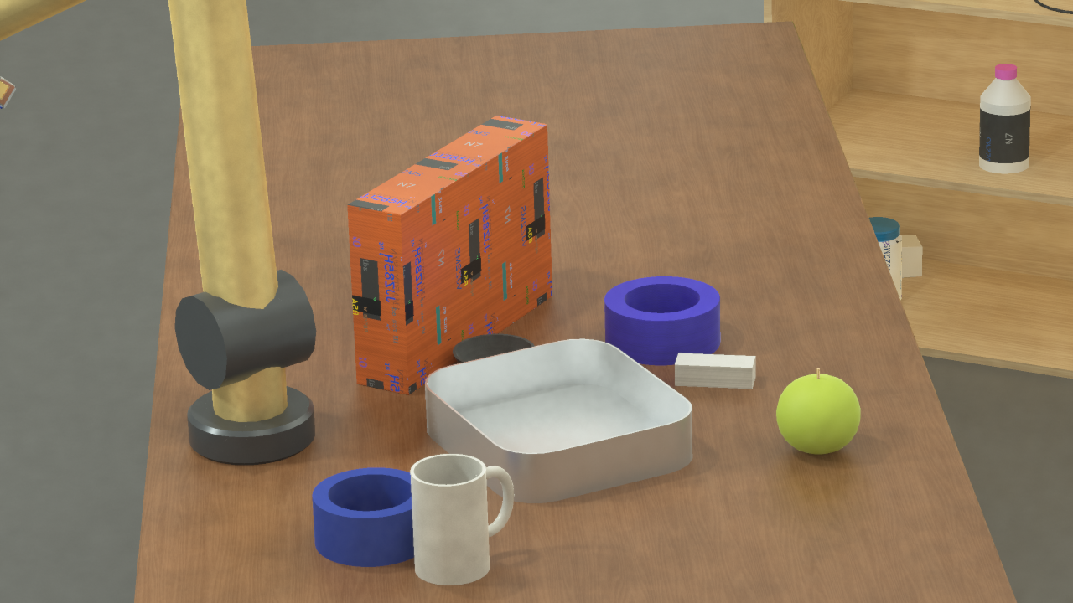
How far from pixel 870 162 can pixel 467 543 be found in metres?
2.051

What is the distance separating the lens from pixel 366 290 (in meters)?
3.608

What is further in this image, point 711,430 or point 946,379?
point 946,379

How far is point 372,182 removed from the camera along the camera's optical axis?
4.170 metres

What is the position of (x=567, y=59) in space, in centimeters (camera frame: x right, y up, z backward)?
(3.7, 29.7, -454.5)

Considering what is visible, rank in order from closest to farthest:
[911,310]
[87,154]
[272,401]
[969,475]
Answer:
[272,401] < [969,475] < [911,310] < [87,154]

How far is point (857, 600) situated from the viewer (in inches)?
126.03

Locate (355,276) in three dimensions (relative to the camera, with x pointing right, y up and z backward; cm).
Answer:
(-17.5, 2.4, -360.9)

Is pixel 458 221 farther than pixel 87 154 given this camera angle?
No

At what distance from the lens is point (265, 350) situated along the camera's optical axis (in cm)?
346.2

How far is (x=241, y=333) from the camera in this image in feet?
11.296

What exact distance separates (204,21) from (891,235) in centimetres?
210.7

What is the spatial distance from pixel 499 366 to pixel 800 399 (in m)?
0.319

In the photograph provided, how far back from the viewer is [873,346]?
3.705 meters

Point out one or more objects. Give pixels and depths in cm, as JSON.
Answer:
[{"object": "box", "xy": [449, 252], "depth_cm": 364.8}]

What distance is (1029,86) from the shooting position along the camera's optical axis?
534.4cm

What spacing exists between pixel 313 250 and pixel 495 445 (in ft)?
2.130

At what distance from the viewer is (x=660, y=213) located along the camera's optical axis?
13.316ft
